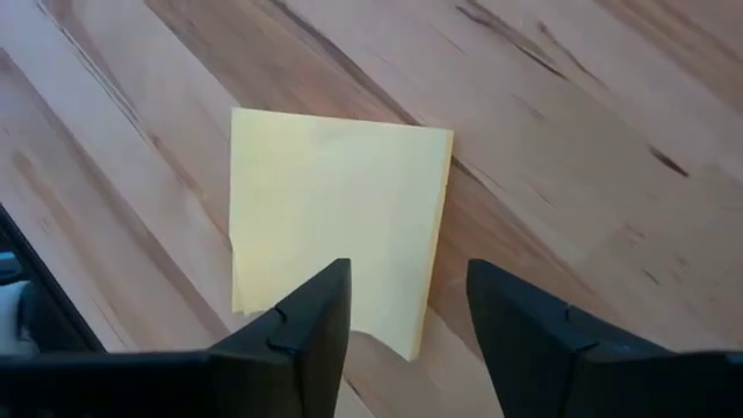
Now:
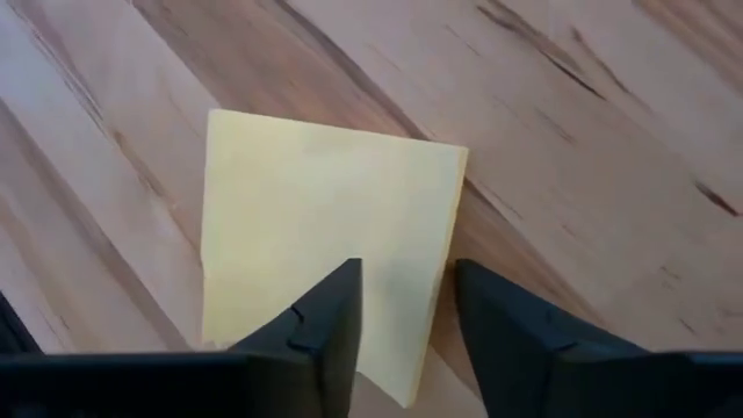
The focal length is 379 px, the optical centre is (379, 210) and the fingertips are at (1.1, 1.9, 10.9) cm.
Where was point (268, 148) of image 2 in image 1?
[282, 139]
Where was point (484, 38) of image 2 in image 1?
[463, 34]
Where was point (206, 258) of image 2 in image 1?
[234, 242]
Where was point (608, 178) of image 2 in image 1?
[576, 150]
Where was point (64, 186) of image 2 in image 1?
[109, 185]
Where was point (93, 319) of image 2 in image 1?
[138, 304]
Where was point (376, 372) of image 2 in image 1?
[382, 332]
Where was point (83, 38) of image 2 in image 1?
[121, 55]
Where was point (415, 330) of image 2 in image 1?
[413, 296]
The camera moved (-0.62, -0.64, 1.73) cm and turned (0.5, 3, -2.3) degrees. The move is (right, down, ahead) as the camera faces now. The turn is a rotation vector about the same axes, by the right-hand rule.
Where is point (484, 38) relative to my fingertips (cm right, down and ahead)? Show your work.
In image 1: (463, 34)
Lens distortion: small
Corrected for the turn = (463, 34) rotated by (-0.5, -3, 2.3) degrees = (449, 43)
Shift in x = 449 - 484 = -35 px
Pixels from centre = 449 - 379 = 70 px
Depth = (focal length * move right - pixels from centre * move ahead) / shift = (379 * (-0.62) - 70 * 1.73) / (-35) = (-234.98 - 121.1) / (-35) = -356.08 / (-35) = 10.2 cm
Right of the camera = (x - centre x) * depth / focal length = (484 - 379) * 10.2 / 379 = 2.8 cm
Down from the camera = (y - centre y) * depth / focal length = (38 - 210) * 10.2 / 379 = -4.6 cm
Offset = (right, down, depth) - fingertips = (2.8, -4.6, 10.2) - (1.1, 1.9, 10.9) = (1.7, -6.5, -0.7) cm
Between the fingers? no
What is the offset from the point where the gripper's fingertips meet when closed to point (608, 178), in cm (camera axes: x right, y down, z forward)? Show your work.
In image 1: (576, 150)
Lens distortion: small
Corrected for the turn = (576, 150) rotated by (-0.5, -3, 2.3) degrees = (553, 162)
Shift in x = 553 - 608 = -55 px
Pixels from centre = 553 - 379 = 174 px
Depth = (focal length * move right - pixels from centre * move ahead) / shift = (379 * (-0.62) - 174 * 1.73) / (-55) = (-234.98 - 301.02) / (-55) = -536 / (-55) = 9.7 cm
Right of the camera = (x - centre x) * depth / focal length = (608 - 379) * 9.7 / 379 = 5.9 cm
Down from the camera = (y - centre y) * depth / focal length = (178 - 210) * 9.7 / 379 = -0.8 cm
Offset = (right, down, depth) - fingertips = (5.9, -0.8, 9.7) - (1.1, 1.9, 10.9) = (4.8, -2.7, -1.2) cm
Between the fingers? no
